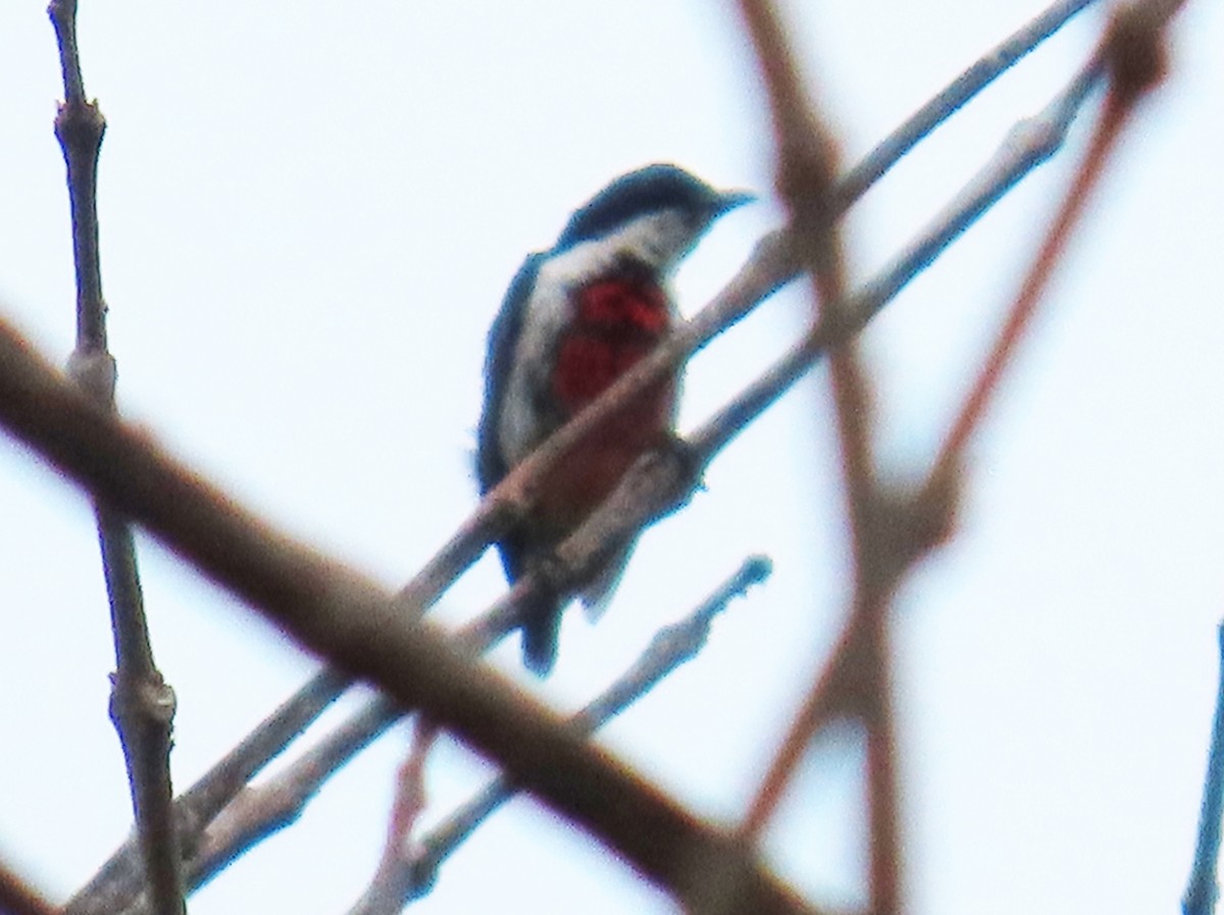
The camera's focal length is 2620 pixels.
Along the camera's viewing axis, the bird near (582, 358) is 41.9 cm out.
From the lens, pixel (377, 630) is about 18.2 cm away.
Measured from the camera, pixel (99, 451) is 18.0 cm away.
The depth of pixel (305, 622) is 18.1 cm.
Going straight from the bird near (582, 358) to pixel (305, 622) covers 24.0 cm.
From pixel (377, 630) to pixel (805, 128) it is 4.7 cm.
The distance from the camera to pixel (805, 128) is 18.8 cm.
